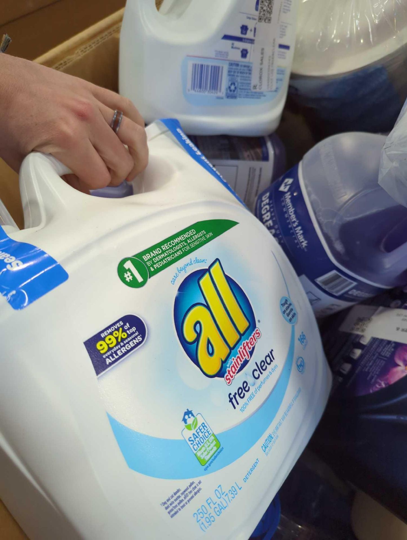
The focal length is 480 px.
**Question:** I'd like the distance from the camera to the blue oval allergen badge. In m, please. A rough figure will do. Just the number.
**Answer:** 0.37

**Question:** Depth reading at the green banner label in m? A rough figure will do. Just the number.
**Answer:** 0.43

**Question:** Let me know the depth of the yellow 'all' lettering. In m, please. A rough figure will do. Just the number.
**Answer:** 0.43

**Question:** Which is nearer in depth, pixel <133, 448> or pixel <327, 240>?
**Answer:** pixel <133, 448>

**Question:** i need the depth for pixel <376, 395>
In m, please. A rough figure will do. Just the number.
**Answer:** 0.53

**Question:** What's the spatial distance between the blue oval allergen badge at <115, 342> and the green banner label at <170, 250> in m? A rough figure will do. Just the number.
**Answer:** 0.10

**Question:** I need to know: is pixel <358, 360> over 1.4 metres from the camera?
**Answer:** No

